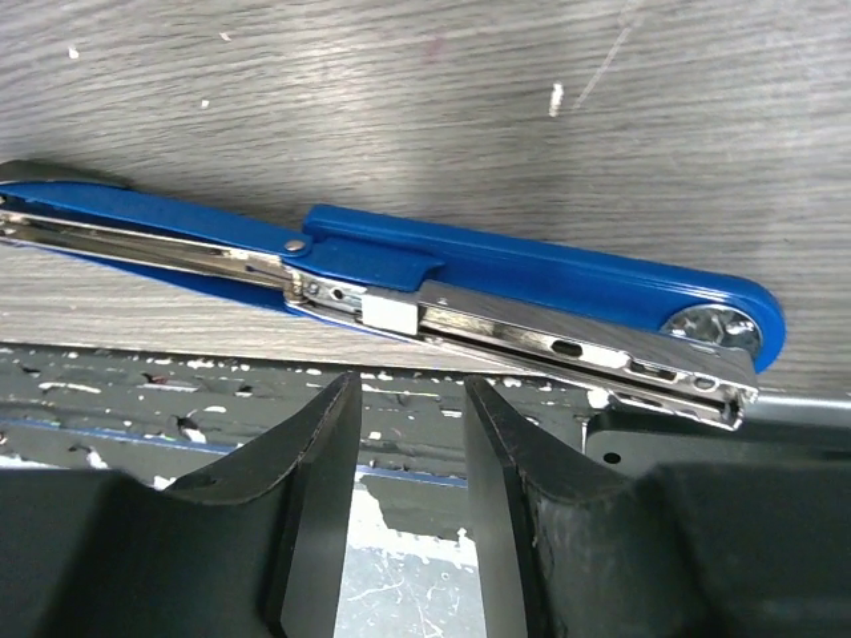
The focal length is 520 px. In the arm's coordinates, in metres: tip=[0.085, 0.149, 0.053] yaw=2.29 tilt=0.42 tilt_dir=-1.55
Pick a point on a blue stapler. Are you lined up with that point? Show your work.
Blue stapler: pixel (669, 339)
Where the gripper would land: (426, 357)
Gap right in the image ≈ 0.067 m
Gap up in the image ≈ 0.013 m
Image right, in the arm's axes = (cos(yaw), sin(yaw)) = (cos(2.29), sin(2.29)) = (-0.659, 0.752)
Image up, in the arm's axes = (-sin(yaw), cos(yaw)) = (-0.752, -0.659)
Move = gap right × image right + gap up × image up = 0.067 × (-0.659, 0.752) + 0.013 × (-0.752, -0.659) = (-0.054, 0.042) m
New position = tip + move = (0.085, 0.149) + (-0.054, 0.042) = (0.031, 0.191) m
Distance to move = √((-0.054)² + 0.042²) = 0.068 m
Lined up (within 0.02 m)? 0.068 ≥ 0.02, so no
